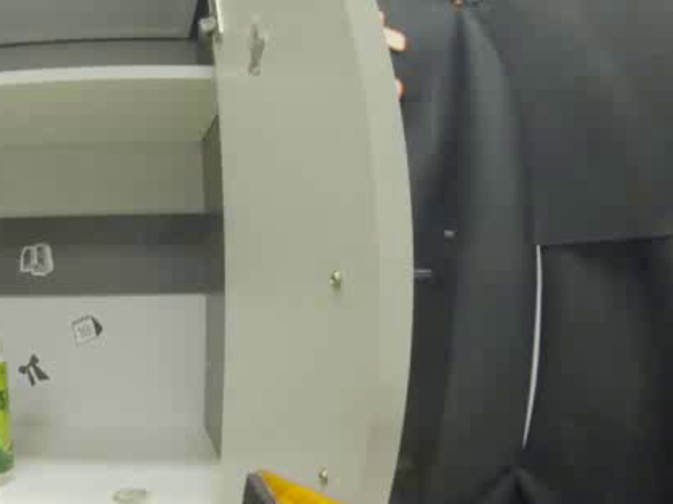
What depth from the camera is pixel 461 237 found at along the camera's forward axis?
3.539 feet

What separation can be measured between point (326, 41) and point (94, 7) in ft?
1.550

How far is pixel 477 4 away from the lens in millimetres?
1168

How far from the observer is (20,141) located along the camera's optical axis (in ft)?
1.728

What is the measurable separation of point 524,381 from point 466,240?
0.369 meters

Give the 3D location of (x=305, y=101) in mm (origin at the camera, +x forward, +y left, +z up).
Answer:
(221, 9, 74)

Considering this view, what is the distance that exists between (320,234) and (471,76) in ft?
3.530

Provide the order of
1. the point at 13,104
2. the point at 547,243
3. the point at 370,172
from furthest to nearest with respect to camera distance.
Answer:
the point at 547,243 > the point at 13,104 > the point at 370,172

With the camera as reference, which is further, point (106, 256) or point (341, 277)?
point (106, 256)

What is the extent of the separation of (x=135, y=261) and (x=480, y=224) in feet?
2.465

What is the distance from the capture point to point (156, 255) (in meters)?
0.610

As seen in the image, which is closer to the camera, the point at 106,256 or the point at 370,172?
the point at 370,172

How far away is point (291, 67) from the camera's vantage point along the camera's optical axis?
0.236m

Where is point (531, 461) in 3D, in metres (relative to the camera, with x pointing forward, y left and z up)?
(1.043, -0.496, -0.493)

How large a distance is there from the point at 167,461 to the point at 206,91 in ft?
1.389

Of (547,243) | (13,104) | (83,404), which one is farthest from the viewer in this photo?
(547,243)

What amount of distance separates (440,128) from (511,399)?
65.9 centimetres

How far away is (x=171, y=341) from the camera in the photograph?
2.010ft

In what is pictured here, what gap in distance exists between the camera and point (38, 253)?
556mm

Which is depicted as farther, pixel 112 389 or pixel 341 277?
pixel 112 389

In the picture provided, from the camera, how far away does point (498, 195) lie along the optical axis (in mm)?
1106

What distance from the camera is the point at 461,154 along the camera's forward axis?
1.101m

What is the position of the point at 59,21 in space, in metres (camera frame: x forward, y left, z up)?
(0.521, 0.308, 0.337)
